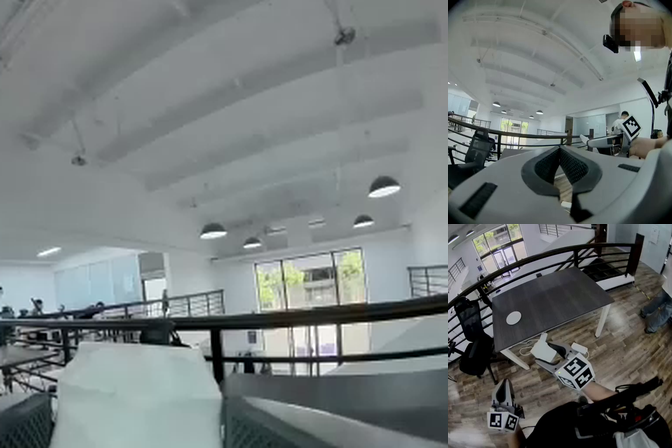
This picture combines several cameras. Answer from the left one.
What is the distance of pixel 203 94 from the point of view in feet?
12.553

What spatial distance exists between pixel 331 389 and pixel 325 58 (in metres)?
3.825

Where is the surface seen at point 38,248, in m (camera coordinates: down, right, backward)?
(0.444, -4.260, -5.144)

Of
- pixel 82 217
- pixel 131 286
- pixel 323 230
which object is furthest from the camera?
pixel 323 230

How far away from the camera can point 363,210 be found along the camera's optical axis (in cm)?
708.6

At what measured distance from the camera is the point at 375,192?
442.4 cm

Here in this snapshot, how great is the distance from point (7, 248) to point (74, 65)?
4.719 m

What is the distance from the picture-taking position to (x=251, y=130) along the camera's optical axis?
15.920 feet

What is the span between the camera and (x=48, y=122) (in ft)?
10.505

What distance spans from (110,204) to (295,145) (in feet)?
12.237

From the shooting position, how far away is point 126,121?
155.19 inches

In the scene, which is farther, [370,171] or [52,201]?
[370,171]

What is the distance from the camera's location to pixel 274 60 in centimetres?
340.5

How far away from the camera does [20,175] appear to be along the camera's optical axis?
3.220m

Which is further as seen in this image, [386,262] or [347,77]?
[386,262]

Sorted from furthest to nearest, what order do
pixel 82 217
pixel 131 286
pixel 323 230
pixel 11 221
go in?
1. pixel 323 230
2. pixel 131 286
3. pixel 82 217
4. pixel 11 221

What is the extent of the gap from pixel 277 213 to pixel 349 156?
8.398 ft

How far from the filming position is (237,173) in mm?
6132

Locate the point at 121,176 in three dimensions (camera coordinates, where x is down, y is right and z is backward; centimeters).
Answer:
(-103.0, -205.7, -519.7)

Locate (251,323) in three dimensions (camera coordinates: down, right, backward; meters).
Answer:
(0.460, 0.147, -1.219)

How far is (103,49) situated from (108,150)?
2.254 meters

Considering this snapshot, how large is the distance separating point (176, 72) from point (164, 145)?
5.559 feet

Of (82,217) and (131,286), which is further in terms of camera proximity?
(131,286)
